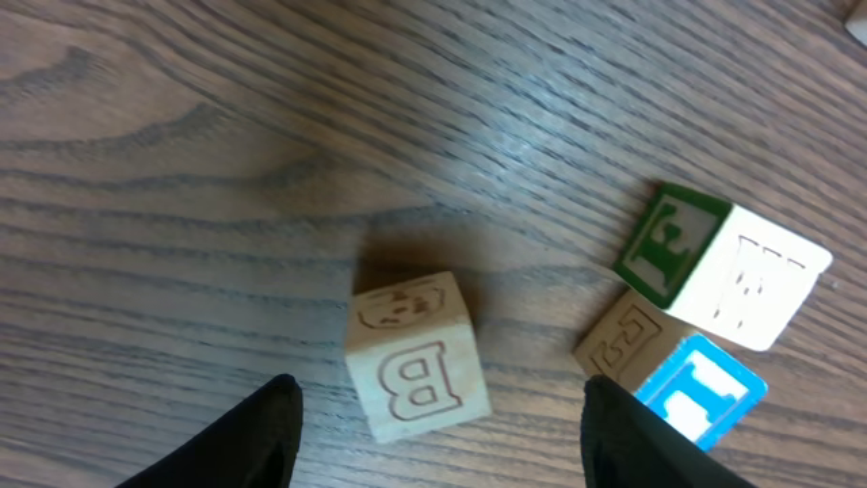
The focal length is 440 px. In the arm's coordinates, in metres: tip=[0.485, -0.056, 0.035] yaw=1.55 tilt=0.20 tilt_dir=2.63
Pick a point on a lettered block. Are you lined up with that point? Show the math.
Lettered block: at (413, 365)
Going straight down, the gripper lands at: (427, 377)
Offset right in the image ≈ -0.004 m
Offset up in the image ≈ 0.004 m
Image right, in the arm's axes = (cos(yaw), sin(yaw)) = (cos(1.55), sin(1.55)) = (0.021, 1.000)
Image up, in the arm's axes = (-sin(yaw), cos(yaw)) = (-1.000, 0.021)
Move = offset right × image right + offset up × image up = -0.004 × (0.021, 1.000) + 0.004 × (-1.000, 0.021) = (-0.004, -0.004) m
New position = tip + move = (0.485, -0.056) + (-0.004, -0.004) = (0.481, -0.060) m
Length of the move = √((-0.004)² + (-0.004)²) = 0.006 m
Lined up (within 0.02 m)? 0.006 < 0.02, so yes
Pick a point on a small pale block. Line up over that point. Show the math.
Small pale block: at (642, 347)
Going straight down, the gripper lands at: (427, 377)
Offset right in the image ≈ 0.057 m
Offset up in the image ≈ 0.001 m
Image right, in the arm's axes = (cos(yaw), sin(yaw)) = (cos(1.55), sin(1.55)) = (0.021, 1.000)
Image up, in the arm's axes = (-sin(yaw), cos(yaw)) = (-1.000, 0.021)
Move = offset right × image right + offset up × image up = 0.057 × (0.021, 1.000) + 0.001 × (-1.000, 0.021) = (0.000, 0.057) m
New position = tip + move = (0.485, -0.056) + (0.000, 0.057) = (0.485, 0.001) m
Length of the move = √(0.000² + 0.057²) = 0.057 m
Lined up already (within 0.02 m)? 0.057 ≥ 0.02, so no
